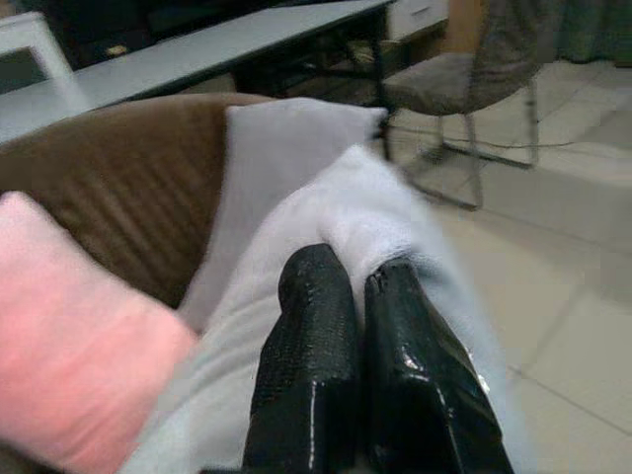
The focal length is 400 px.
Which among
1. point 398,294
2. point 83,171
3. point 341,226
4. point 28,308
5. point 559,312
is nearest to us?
point 398,294

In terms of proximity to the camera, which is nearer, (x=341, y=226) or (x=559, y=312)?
(x=341, y=226)

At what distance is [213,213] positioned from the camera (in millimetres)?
785

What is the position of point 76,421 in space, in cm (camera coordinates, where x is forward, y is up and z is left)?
(47.4, -21.7, 28.5)

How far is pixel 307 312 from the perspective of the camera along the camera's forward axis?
0.217ft

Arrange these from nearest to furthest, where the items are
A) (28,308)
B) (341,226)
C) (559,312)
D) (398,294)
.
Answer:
(398,294)
(341,226)
(28,308)
(559,312)

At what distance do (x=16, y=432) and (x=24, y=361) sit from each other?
7.4 cm

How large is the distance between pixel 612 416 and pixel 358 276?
102.0cm

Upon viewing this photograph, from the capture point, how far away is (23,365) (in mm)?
466

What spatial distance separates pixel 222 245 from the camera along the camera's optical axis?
639 millimetres

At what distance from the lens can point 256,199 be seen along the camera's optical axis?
0.625 m

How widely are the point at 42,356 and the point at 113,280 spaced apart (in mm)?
165

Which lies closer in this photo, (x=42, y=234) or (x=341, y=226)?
(x=341, y=226)

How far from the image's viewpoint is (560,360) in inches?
36.65

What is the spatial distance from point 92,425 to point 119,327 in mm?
130

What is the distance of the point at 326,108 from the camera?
2.082 ft

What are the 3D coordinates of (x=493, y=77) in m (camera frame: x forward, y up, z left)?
(1.194, 0.470, -0.514)

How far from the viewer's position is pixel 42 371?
0.474 m

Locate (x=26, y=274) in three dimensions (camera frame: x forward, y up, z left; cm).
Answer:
(52.1, -4.9, 37.9)

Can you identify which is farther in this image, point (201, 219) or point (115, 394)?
point (201, 219)

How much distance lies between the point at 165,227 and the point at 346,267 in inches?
28.89

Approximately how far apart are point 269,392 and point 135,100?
950 millimetres

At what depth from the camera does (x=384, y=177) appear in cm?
15.1
